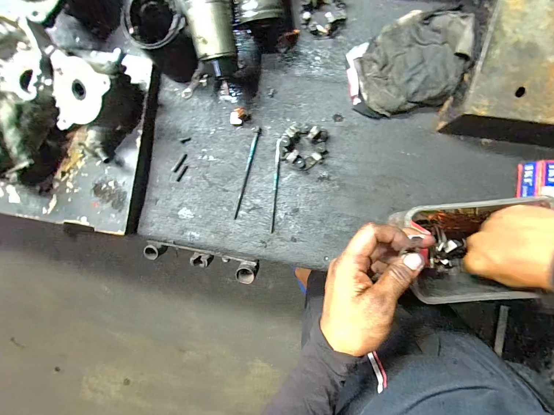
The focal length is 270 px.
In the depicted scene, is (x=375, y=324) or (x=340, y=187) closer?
(x=375, y=324)

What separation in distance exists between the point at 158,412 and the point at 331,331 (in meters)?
2.02

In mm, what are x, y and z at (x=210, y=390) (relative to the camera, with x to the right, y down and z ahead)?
(-424, 1168, 1708)

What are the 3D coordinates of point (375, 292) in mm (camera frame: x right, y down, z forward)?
(89, 77, 243)

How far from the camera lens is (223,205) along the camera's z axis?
0.43m

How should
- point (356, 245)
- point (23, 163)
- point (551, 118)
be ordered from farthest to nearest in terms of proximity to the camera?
point (23, 163) > point (551, 118) > point (356, 245)

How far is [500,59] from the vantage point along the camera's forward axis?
11.82 inches

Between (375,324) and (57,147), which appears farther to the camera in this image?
(57,147)

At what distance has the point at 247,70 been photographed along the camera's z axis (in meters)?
0.42

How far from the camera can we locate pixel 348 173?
40.7cm

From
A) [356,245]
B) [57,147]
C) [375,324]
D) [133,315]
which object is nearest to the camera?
[375,324]

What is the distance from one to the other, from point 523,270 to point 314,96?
0.33 meters

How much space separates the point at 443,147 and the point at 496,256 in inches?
7.00

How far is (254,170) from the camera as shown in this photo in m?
0.42

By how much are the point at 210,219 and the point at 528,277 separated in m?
0.39

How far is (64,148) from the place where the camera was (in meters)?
0.43

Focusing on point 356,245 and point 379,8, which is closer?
point 356,245

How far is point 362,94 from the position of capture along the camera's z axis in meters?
0.39

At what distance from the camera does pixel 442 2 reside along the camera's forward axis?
0.38 metres

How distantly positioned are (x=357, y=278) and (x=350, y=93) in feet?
0.93

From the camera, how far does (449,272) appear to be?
0.37 meters

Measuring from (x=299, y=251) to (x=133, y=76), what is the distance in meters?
0.37

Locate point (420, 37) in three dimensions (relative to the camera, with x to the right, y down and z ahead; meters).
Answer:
(0.195, -0.232, 0.366)
